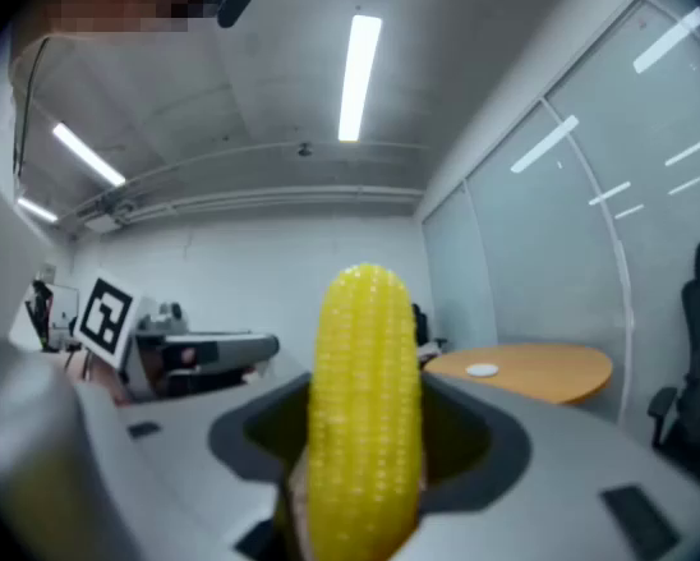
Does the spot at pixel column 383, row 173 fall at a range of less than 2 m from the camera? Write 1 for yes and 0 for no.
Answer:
0
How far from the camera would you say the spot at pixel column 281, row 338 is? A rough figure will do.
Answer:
2.6 m
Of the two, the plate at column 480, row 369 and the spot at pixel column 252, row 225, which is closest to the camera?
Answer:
the plate at column 480, row 369
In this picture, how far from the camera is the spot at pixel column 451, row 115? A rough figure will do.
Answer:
1.6 m
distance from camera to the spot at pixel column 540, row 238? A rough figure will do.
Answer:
1.0 m
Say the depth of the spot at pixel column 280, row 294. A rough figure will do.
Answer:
2.7 m
